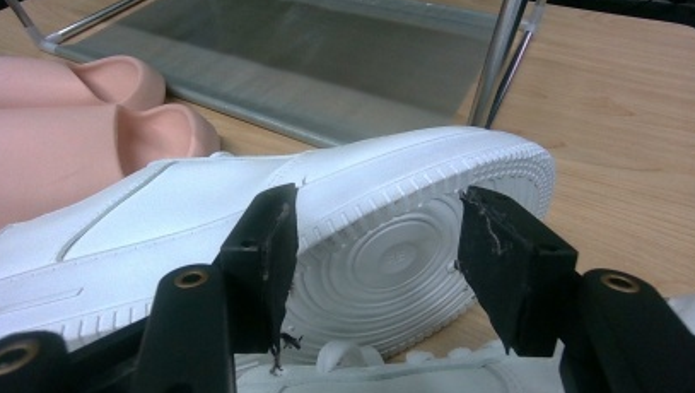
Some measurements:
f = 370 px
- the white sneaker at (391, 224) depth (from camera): 13.5 cm
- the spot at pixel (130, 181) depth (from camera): 17.6 cm
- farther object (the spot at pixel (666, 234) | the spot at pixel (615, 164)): the spot at pixel (615, 164)
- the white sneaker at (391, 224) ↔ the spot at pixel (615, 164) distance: 23.3 cm
